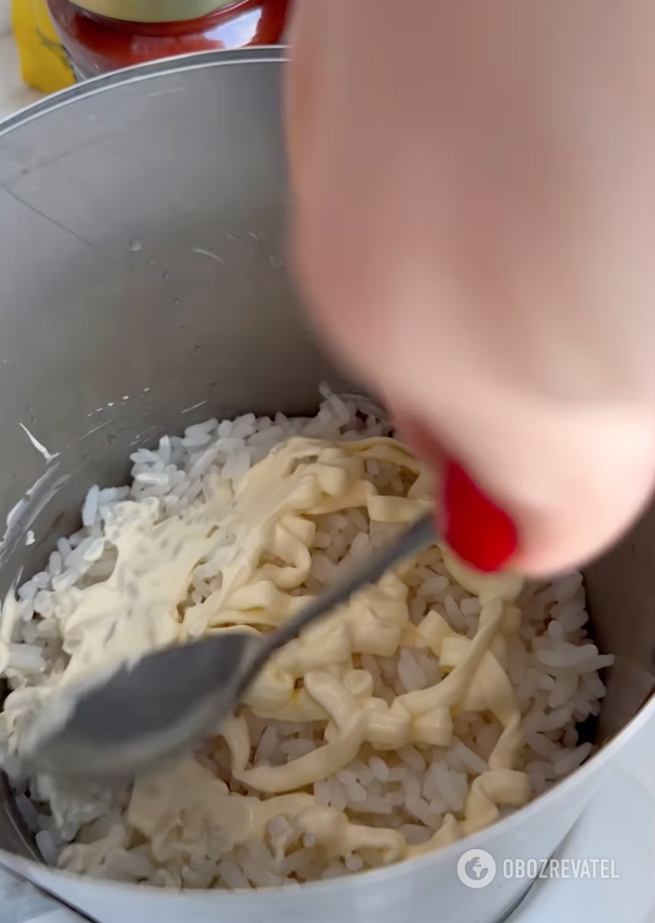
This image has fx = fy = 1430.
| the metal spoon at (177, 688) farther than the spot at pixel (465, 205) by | 167 mm |
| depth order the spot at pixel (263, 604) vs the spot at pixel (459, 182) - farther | the spot at pixel (263, 604) |
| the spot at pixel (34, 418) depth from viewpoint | 479 mm |
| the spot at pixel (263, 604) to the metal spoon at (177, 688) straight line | 80 mm |
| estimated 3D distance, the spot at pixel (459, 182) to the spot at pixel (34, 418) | 292 mm |
